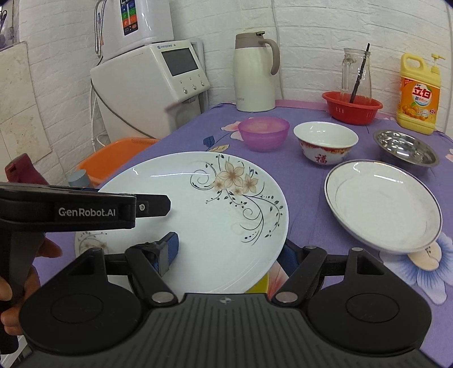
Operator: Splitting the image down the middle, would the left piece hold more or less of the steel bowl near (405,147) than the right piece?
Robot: less
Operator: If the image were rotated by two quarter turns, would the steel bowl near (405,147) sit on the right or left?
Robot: left
